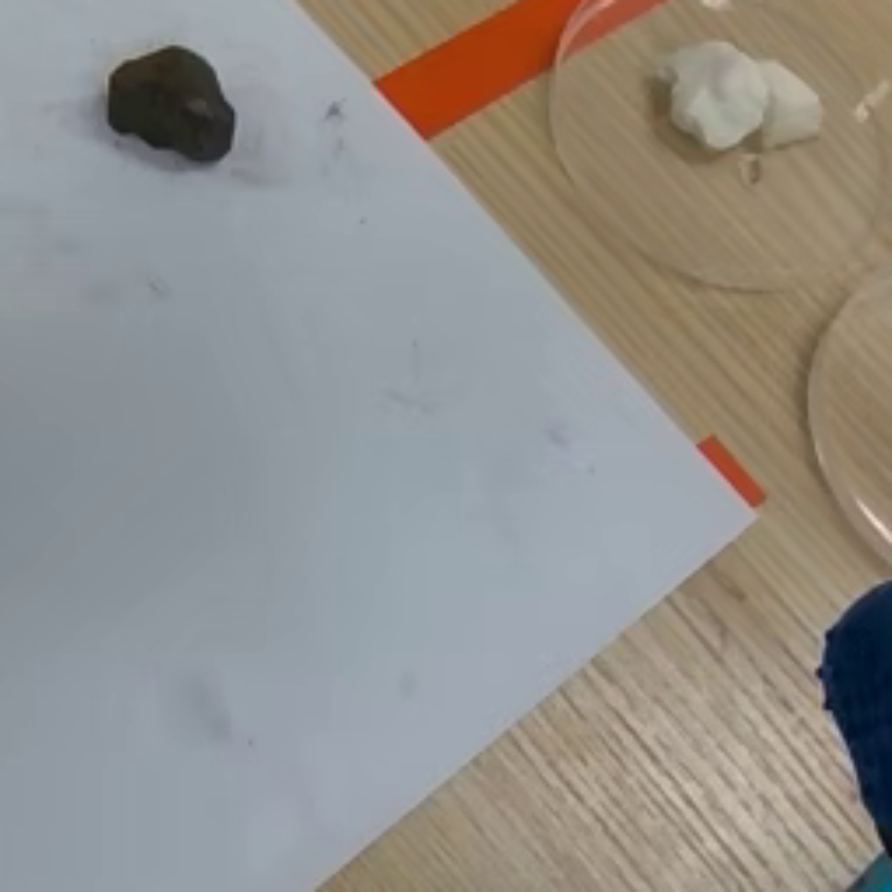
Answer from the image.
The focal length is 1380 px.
How wide is the small brown-black mineral from the gripper's point of view? Report lengths in inches. No need to be exact. Leave out the unit.
1
